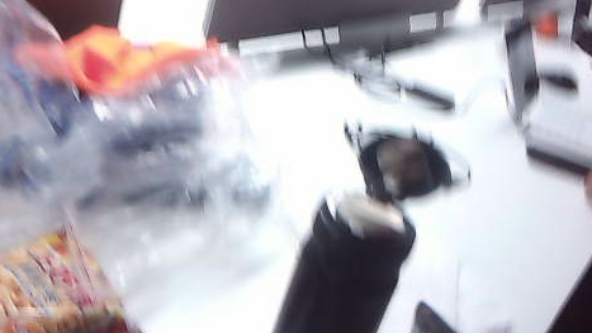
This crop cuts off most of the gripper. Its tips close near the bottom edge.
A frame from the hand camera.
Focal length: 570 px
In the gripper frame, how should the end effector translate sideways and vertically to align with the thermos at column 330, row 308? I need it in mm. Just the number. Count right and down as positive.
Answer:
(+61, +200)
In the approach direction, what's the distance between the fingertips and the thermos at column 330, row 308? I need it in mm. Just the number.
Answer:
176
